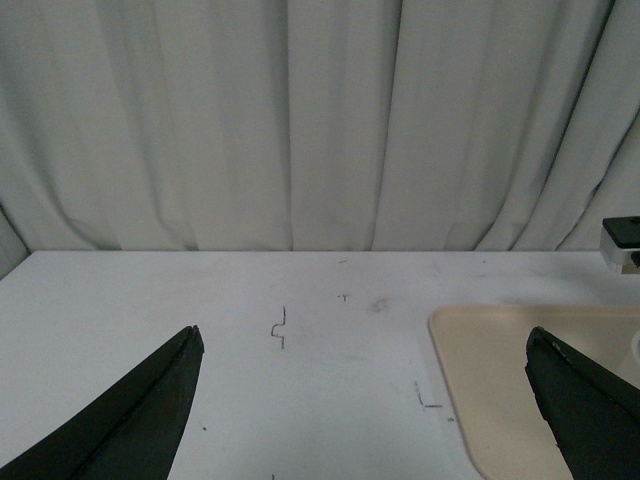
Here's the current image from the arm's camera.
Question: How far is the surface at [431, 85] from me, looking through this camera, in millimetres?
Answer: 455 millimetres

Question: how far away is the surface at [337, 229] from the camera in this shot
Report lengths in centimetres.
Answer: 58.2 centimetres

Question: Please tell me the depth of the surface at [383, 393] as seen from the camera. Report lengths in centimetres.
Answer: 39.2 centimetres

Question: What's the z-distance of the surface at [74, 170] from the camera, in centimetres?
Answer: 52.9 centimetres

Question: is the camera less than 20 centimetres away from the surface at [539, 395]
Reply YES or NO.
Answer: YES

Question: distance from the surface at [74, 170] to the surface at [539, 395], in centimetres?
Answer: 59.4 centimetres

